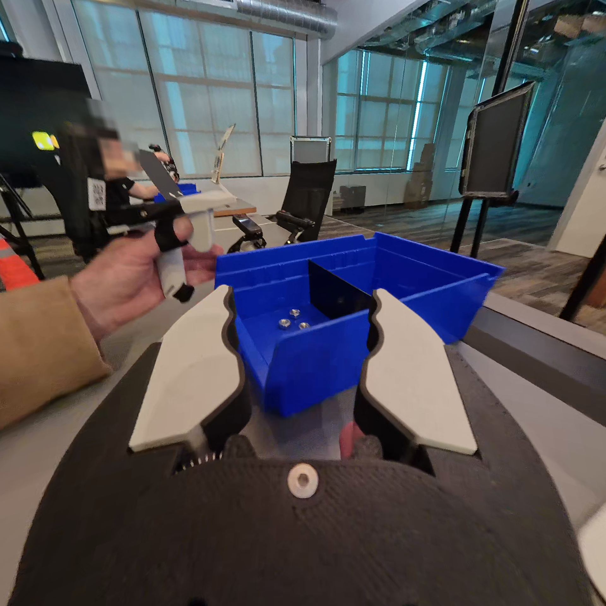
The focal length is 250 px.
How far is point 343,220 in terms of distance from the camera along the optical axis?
488.2cm

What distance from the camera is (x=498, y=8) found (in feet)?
8.942

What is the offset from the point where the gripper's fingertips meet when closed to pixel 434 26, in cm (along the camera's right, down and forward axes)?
(199.2, -417.1, 370.0)

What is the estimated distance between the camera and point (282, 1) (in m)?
3.306

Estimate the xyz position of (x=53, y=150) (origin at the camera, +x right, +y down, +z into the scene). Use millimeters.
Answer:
(-2580, -1582, 2629)

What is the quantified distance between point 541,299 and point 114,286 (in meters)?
2.735

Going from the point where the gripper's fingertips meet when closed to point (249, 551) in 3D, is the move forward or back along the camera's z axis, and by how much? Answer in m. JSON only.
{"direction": "back", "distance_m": 0.103}

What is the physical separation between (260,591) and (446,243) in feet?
12.936

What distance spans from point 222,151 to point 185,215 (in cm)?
203.5

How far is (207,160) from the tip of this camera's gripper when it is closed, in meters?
5.138

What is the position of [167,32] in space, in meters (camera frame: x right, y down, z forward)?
(-1.884, -3.758, 3.526)

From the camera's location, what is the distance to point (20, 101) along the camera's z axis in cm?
240.9

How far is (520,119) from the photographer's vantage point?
77.5 centimetres

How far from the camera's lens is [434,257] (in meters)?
0.357

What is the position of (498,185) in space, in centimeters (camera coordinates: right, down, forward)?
(68.4, -41.3, 89.0)

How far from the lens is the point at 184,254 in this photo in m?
0.322

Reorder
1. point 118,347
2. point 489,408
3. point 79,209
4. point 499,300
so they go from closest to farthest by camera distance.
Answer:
point 489,408 < point 79,209 < point 118,347 < point 499,300

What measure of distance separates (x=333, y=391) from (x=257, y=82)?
5474mm

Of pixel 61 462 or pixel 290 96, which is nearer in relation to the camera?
pixel 61 462

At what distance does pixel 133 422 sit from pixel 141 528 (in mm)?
27

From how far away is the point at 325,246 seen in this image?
40.8cm

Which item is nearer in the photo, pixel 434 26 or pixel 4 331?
pixel 4 331

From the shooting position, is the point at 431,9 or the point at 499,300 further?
the point at 431,9

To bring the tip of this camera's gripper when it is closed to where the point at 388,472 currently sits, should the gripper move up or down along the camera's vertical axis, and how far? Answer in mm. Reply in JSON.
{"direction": "down", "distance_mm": 42}

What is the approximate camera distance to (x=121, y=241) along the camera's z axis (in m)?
0.271

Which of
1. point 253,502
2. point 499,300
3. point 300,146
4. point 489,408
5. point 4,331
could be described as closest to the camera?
point 253,502
